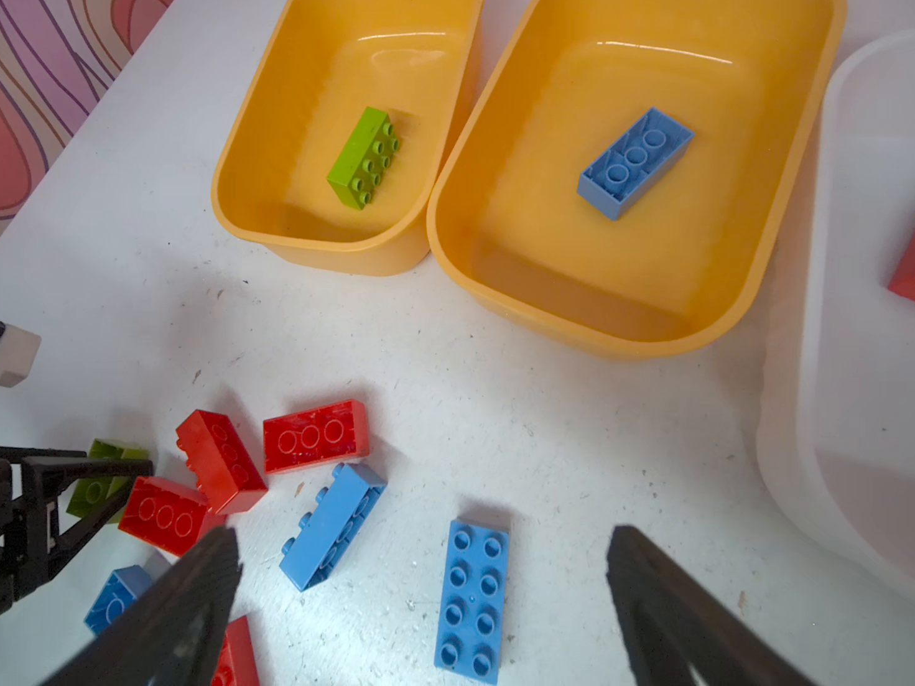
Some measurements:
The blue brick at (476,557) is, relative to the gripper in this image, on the right.
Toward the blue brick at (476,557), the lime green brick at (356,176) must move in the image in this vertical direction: down.
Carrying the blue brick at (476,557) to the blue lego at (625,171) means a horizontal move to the right in the frame.
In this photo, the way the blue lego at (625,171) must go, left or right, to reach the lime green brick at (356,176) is left.
